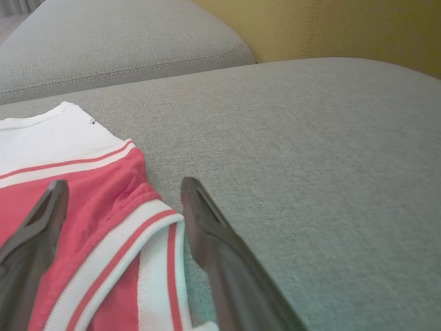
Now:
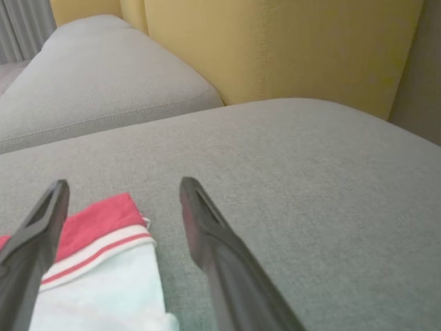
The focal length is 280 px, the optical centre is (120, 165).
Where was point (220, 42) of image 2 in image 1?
out of view
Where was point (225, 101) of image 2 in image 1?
[257, 59]
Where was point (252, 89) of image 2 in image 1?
[295, 46]
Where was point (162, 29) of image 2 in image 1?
out of view
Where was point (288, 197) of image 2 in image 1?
[378, 181]
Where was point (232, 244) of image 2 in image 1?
on the gripper
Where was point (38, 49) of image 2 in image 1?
out of view
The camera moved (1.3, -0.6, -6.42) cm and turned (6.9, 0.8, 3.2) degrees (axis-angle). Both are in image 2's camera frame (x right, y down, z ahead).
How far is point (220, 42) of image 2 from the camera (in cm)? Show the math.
In image 1: out of view, so can't triangulate
Depth by eye: about 57.5 cm
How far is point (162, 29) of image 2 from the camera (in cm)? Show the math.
In image 1: out of view, so can't triangulate
Depth by eye: about 107.8 cm
